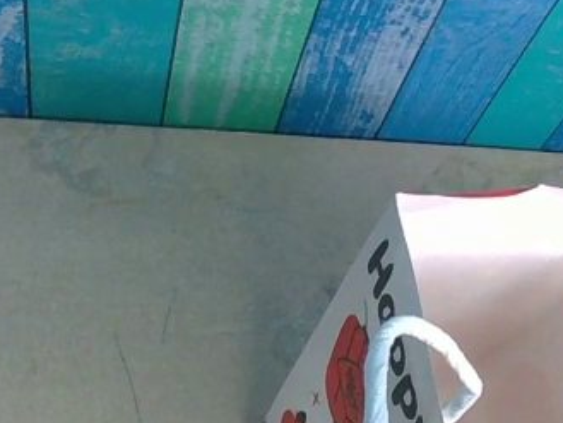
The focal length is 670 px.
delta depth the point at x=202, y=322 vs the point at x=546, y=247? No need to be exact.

21 cm

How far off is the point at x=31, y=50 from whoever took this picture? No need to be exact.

49 cm

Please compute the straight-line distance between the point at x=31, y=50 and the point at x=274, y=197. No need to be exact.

19 cm

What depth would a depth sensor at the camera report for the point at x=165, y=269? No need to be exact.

46 cm

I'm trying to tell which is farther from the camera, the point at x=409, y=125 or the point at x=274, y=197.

The point at x=409, y=125

